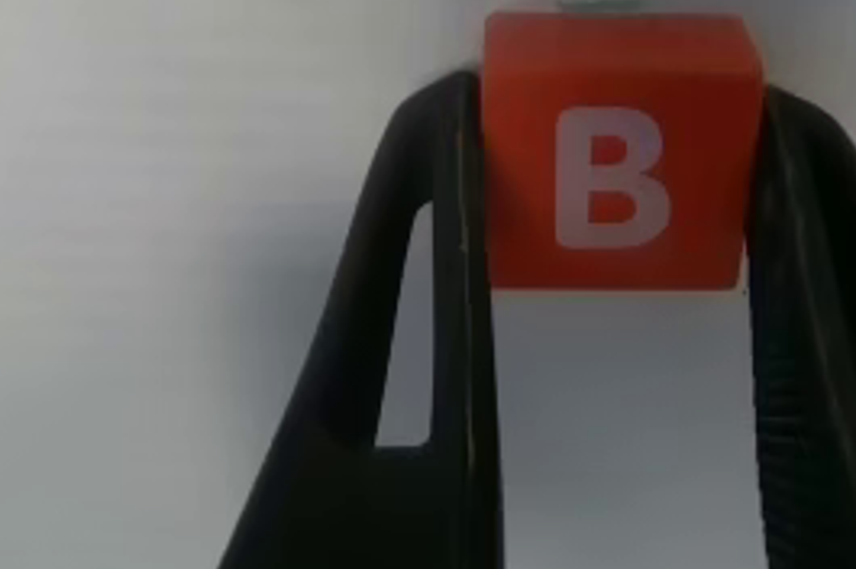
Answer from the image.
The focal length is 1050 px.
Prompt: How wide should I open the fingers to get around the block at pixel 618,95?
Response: ~0.029 metres

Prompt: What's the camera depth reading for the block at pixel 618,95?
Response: ~0.110 metres

